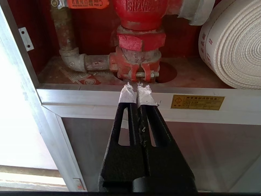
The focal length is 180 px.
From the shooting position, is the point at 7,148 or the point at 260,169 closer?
the point at 260,169

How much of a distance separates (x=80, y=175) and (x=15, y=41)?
1.453ft

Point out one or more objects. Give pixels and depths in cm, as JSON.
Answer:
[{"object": "valve", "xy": [140, 41], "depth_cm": 31.2}, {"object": "dark panel", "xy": [204, 152], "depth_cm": 44.6}, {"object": "small yellow label", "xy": [197, 102], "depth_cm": 34.0}]

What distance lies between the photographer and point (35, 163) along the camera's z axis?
98.0 cm

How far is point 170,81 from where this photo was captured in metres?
0.376

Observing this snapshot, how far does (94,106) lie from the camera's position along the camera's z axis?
357mm

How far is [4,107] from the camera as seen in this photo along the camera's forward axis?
681mm

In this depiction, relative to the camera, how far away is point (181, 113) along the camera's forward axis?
0.359 m

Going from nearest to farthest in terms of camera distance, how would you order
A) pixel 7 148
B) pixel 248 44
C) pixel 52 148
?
pixel 248 44 < pixel 52 148 < pixel 7 148

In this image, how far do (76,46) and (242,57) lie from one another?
32.2 centimetres

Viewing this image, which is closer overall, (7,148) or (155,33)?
(155,33)

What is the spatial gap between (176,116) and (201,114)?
4.8 cm

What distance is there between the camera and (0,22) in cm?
25.2

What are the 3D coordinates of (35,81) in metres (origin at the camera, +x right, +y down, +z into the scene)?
(-0.187, -0.032, 0.334)

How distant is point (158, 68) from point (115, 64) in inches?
3.48

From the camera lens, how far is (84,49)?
1.510 ft

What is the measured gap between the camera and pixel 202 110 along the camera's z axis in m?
0.351

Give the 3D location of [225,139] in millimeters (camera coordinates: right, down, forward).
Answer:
(215, 94, 408)
